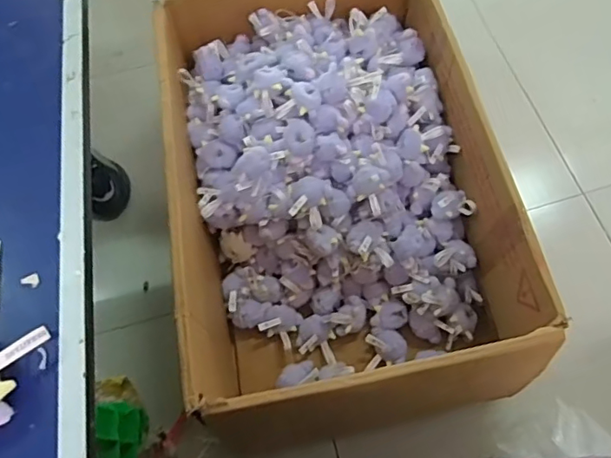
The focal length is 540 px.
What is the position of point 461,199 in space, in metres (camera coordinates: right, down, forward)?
(0.260, -0.051, 0.875)

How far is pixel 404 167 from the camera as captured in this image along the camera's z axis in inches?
35.52

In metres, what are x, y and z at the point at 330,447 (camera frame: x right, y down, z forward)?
(0.042, 0.349, 0.879)

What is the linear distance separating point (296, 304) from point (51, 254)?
521 mm

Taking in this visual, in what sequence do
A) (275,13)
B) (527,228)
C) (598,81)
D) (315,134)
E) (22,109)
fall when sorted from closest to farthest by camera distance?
(22,109) → (527,228) → (315,134) → (275,13) → (598,81)

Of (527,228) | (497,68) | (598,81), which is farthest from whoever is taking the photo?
(598,81)

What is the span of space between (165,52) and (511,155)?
74.7 cm

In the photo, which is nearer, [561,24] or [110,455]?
[110,455]

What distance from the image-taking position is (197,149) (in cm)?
93.2

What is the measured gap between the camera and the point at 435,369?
65.4 centimetres

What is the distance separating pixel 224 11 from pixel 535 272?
2.277ft

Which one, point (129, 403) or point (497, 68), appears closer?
point (129, 403)

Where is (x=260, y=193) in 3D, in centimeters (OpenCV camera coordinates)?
(-7.0, -5.8, 86.9)

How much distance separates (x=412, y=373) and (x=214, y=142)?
50.3 cm

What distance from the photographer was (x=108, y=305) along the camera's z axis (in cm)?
99.4

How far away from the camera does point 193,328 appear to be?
0.70 meters

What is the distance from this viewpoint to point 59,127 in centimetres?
51.3

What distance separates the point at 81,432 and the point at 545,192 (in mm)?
992

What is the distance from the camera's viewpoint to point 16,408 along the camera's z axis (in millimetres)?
410

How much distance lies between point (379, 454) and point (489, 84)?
0.78 m

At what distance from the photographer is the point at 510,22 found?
167.7cm

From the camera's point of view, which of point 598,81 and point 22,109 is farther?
point 598,81

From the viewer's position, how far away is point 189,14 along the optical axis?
951mm
